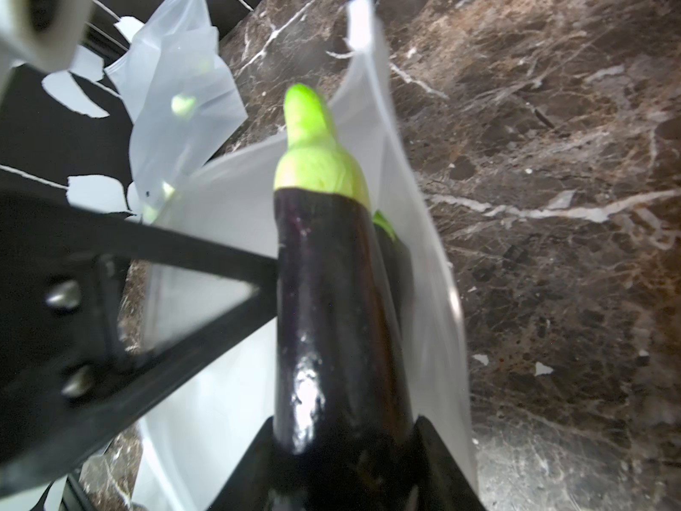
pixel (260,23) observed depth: 42.4 cm.
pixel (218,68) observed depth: 40.4 cm.
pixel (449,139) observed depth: 20.0 cm.
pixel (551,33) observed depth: 17.5 cm.
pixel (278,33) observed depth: 38.5 cm.
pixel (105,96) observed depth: 57.5 cm.
